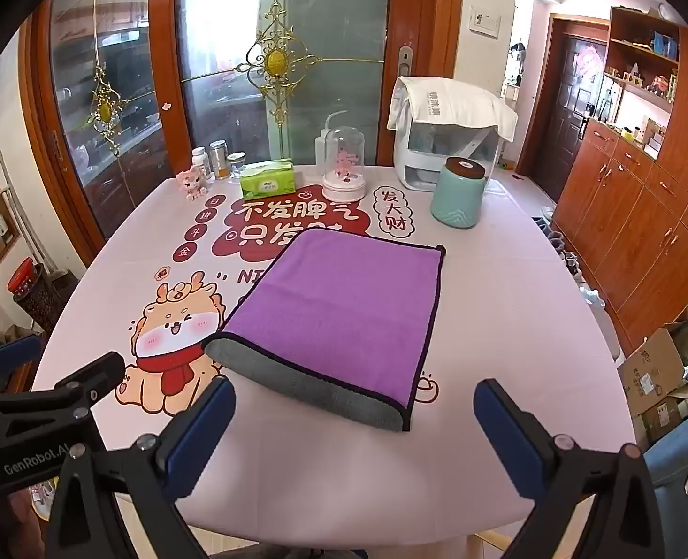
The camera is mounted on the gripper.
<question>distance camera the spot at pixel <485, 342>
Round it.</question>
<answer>39 cm</answer>
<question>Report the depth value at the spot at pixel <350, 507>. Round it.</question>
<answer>24 cm</answer>
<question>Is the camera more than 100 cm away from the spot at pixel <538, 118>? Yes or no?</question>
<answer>yes</answer>
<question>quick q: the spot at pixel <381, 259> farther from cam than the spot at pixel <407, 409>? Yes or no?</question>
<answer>yes</answer>
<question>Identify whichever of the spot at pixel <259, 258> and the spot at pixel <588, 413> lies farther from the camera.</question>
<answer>the spot at pixel <259, 258></answer>
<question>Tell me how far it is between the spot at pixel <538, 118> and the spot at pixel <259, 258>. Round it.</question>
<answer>335 cm</answer>
